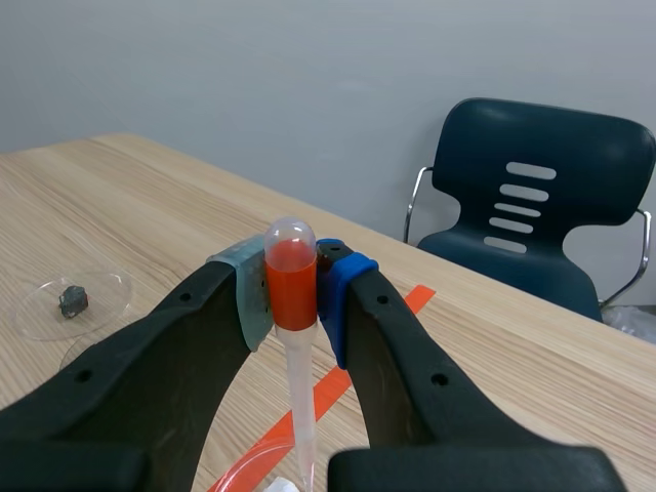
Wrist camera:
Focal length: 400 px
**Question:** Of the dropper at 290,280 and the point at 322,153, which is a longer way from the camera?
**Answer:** the point at 322,153

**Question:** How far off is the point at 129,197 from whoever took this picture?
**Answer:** 54.3 centimetres

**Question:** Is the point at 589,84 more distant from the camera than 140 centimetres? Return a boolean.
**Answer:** false

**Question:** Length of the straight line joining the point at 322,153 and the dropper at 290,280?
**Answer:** 103.0 centimetres

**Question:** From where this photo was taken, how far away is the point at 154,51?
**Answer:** 91.6 centimetres

